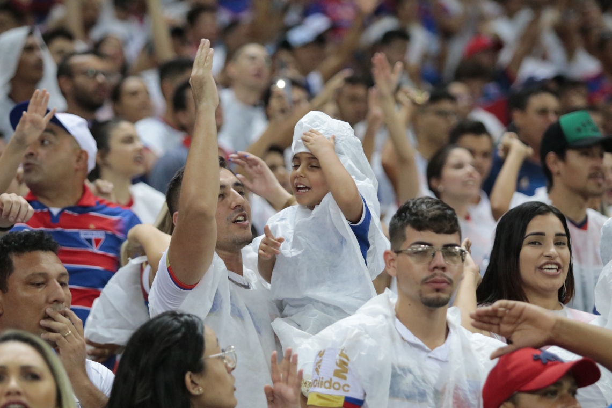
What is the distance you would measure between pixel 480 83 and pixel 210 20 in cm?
347

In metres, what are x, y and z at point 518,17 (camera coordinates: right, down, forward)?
(2.97, -2.61, 23.05)

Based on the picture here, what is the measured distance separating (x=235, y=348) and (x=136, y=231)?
1.55 metres

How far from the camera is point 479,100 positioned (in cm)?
1962

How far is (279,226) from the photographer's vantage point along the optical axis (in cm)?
787

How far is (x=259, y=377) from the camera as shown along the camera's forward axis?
7.31m

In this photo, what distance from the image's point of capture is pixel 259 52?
609 inches

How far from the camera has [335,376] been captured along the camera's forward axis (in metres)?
6.10

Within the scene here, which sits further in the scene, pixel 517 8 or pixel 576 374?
pixel 517 8

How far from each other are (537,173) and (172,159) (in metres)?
3.43

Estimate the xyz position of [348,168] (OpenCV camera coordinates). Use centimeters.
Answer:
(20, -17, 778)

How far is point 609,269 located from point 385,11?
14.4 m

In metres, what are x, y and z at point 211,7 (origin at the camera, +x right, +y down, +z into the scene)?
(-1.08, -2.24, 18.81)

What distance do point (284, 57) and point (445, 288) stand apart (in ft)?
39.1

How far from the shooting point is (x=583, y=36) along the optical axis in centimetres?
2248

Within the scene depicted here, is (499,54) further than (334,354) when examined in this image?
Yes

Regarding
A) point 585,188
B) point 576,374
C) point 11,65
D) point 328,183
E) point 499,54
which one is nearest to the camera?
point 576,374

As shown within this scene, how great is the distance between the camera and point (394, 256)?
265 inches

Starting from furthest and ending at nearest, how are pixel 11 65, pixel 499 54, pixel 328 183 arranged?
pixel 499 54 > pixel 11 65 > pixel 328 183

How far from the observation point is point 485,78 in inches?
782

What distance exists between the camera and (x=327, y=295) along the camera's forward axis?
7348 mm

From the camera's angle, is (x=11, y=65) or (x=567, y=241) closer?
(x=567, y=241)

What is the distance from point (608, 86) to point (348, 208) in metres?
14.2
